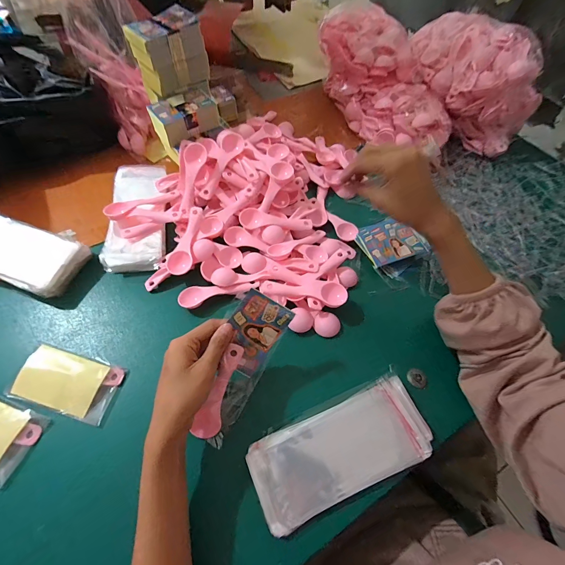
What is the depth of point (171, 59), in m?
0.428
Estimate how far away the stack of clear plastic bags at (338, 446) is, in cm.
32.2
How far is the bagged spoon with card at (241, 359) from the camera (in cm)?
32.1
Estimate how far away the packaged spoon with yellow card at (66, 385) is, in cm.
35.2
